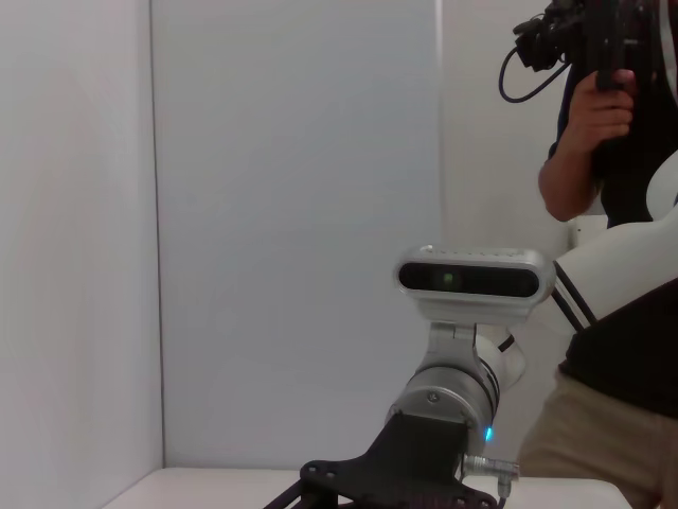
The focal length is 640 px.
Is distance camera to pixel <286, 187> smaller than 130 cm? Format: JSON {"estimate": true}
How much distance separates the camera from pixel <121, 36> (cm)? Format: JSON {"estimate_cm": 78.5}
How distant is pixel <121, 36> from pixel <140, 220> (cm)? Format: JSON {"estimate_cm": 22.2}
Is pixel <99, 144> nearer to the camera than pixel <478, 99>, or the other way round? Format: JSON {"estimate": "pixel <99, 144>"}
